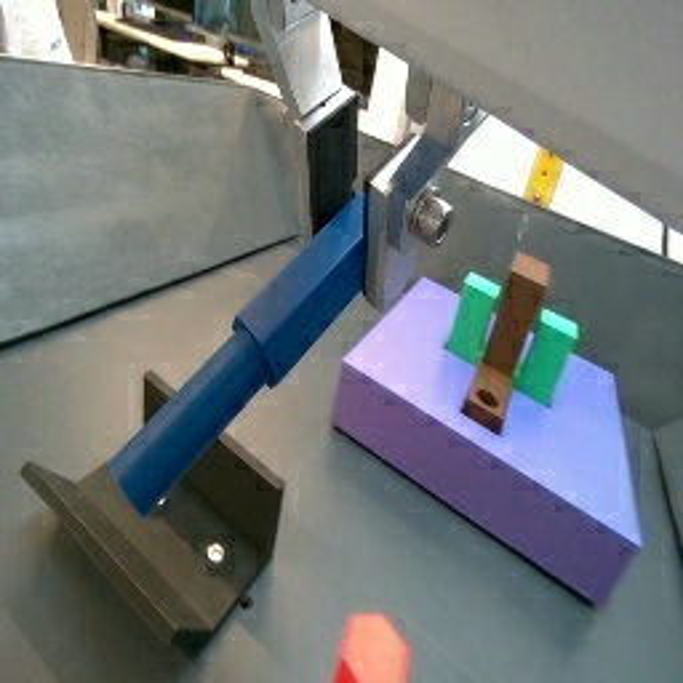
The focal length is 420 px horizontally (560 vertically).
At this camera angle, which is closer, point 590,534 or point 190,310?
point 590,534

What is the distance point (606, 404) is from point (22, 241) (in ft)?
1.85

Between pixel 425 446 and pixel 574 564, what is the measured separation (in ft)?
0.40

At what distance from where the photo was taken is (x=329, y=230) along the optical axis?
14.6 cm

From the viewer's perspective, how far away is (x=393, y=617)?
26.2 centimetres

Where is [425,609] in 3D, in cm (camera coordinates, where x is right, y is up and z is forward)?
(6.0, -13.2, 27.1)

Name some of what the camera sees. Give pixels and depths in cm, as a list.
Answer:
- fixture (166, 542): 25.3 cm

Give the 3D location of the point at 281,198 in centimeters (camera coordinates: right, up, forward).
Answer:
(-8.6, 17.5, 68.3)

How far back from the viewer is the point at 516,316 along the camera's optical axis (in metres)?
0.36

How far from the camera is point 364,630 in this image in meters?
0.14

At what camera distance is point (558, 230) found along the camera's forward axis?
0.54 metres

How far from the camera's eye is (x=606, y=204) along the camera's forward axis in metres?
0.59

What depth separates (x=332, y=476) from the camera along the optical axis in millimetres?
336

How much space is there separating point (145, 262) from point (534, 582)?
1.441 feet

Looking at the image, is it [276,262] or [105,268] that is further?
[276,262]

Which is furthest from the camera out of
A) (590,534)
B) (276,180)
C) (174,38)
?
(174,38)

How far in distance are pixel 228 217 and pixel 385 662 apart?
0.52 metres

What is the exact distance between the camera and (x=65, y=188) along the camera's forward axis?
41.4 centimetres
